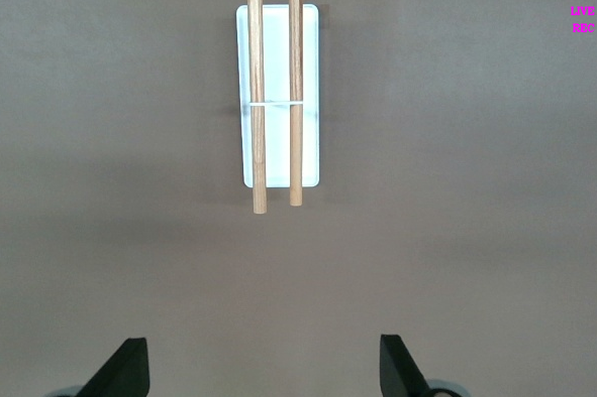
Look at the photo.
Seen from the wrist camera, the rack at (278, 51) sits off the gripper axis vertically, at 22 cm up.
